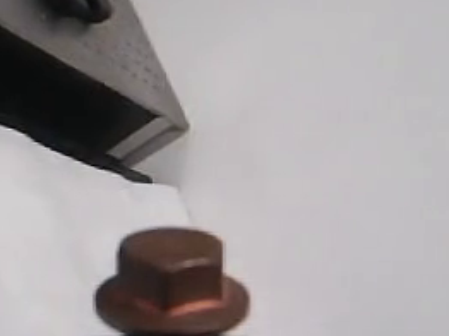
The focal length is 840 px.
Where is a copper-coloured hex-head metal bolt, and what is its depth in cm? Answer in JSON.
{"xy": [170, 290], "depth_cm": 9.8}
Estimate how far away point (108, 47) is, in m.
0.85
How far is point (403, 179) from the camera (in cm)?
83.3
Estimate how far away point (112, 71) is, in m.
0.81
